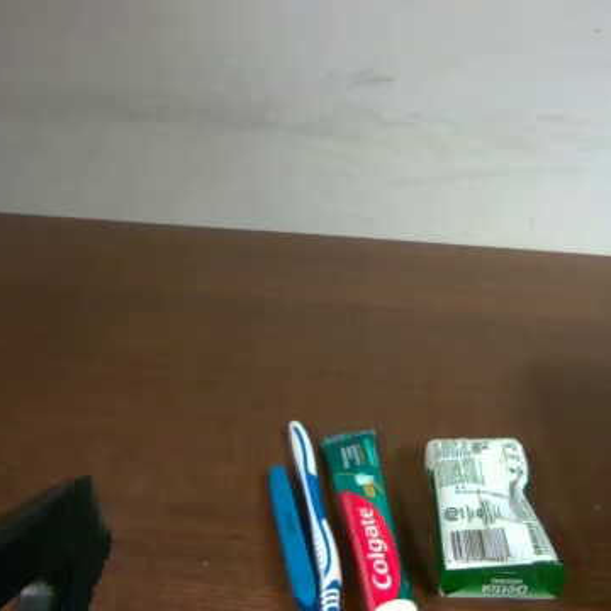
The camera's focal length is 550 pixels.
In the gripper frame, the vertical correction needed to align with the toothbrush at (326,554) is 15.0 cm down.
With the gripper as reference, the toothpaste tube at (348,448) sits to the left.
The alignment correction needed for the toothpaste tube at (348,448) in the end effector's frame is 1.6 cm left and 14.7 cm down.
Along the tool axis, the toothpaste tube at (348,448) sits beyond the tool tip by 18.6 cm.
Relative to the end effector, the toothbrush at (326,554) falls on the left.
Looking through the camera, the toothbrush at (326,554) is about 26.3 cm away.
